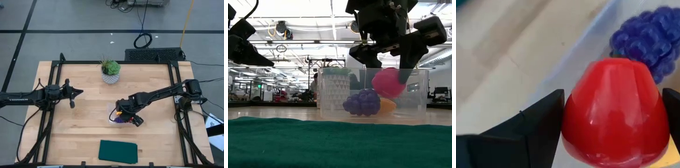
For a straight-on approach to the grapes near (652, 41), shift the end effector 2.6 centimetres right and 2.7 centimetres up.
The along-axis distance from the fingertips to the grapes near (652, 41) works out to 2.3 centimetres.
